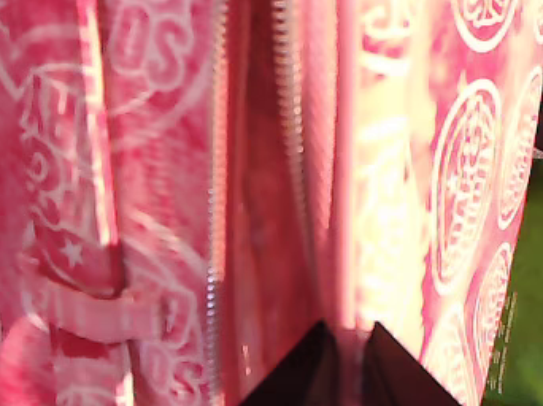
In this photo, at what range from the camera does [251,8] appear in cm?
11.2

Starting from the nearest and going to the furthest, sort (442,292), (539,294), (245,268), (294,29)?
(294,29), (245,268), (442,292), (539,294)

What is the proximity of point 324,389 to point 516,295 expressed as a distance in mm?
378

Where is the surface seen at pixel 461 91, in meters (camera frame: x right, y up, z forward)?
(0.046, 0.027, 0.170)

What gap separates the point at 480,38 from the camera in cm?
17.3

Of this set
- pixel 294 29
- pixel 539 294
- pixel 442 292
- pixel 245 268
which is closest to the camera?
pixel 294 29

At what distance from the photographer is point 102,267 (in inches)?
5.58

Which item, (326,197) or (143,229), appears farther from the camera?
(143,229)

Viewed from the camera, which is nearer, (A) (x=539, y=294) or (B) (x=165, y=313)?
(B) (x=165, y=313)

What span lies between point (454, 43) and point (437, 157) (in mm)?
26

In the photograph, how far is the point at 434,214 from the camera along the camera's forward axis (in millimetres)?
170

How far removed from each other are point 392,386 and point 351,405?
0.02 meters

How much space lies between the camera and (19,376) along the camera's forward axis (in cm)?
17.4

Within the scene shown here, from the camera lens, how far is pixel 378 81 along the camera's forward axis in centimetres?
11.5

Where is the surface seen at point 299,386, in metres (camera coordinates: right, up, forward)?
(0.004, -0.026, 0.103)

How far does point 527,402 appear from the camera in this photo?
446mm

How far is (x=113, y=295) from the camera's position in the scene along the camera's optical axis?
14.4cm

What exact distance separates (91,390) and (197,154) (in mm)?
65

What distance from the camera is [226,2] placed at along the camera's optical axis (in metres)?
0.11

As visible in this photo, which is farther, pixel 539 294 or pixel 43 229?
pixel 539 294

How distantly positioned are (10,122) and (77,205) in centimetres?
2.1

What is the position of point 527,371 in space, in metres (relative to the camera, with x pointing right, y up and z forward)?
(0.163, -0.108, 0.446)
